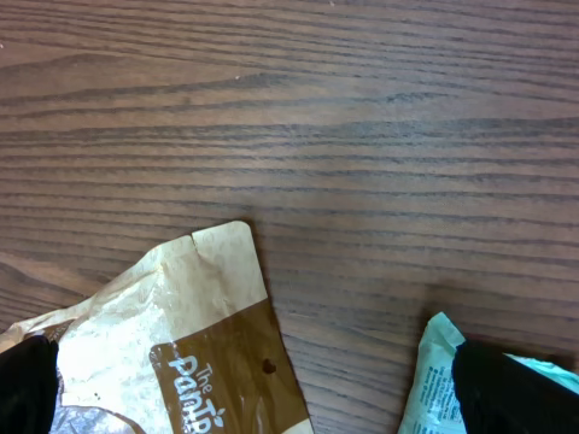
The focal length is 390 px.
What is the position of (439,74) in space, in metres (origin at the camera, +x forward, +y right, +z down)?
(0.184, 0.069, -0.066)

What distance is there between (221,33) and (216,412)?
18.6cm

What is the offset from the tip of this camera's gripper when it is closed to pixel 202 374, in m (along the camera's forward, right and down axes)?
(0.085, -0.035, 0.039)

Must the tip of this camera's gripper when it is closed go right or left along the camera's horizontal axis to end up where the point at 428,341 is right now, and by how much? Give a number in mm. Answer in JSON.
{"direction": "right", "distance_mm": 67}

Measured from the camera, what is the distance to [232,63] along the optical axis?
0.195 metres

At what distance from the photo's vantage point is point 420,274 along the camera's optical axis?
194 millimetres

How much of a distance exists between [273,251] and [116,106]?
0.114 m

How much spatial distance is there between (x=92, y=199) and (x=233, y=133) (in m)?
0.088

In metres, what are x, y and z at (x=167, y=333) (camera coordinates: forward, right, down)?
(0.176, -0.056, 0.053)

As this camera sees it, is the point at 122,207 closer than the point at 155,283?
No

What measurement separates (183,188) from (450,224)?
0.134m

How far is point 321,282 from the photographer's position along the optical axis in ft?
0.656

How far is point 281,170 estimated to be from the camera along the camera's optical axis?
0.647 feet

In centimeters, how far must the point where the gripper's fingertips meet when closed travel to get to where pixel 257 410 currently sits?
11.6

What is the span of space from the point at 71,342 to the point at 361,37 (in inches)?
7.85

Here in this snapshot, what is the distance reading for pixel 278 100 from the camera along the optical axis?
19.4cm

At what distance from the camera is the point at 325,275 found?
0.199 meters

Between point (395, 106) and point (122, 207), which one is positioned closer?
point (395, 106)

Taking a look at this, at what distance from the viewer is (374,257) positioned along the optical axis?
196mm

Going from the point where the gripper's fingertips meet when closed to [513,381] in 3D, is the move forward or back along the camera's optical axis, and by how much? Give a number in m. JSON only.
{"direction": "back", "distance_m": 0.018}

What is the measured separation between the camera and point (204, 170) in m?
0.202

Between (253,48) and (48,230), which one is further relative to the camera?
(48,230)

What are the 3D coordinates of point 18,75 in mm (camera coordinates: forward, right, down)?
(209, -153, -80)

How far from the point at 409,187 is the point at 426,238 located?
0.026 m

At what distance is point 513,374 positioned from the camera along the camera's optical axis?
7.7 cm
